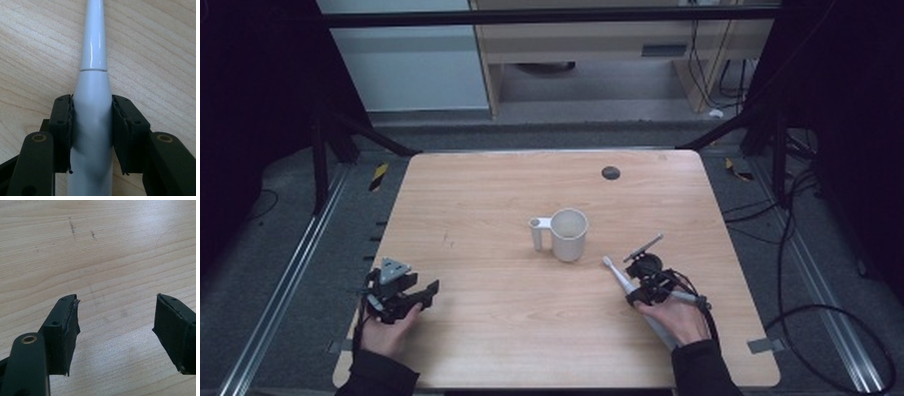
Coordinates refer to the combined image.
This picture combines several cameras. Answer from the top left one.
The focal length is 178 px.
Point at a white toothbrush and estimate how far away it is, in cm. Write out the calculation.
Pixel: (91, 122)
Opposite edges: (73, 98), (111, 98)
Size in the image = 111 - 73 = 38 px
True size ≈ 1.9 cm
Distance = focal length × true size / size in the image = 178 × 1.9 / 38 = 8.9 cm
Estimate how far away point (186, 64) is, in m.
0.109
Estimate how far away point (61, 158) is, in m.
0.077
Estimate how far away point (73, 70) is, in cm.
11.2
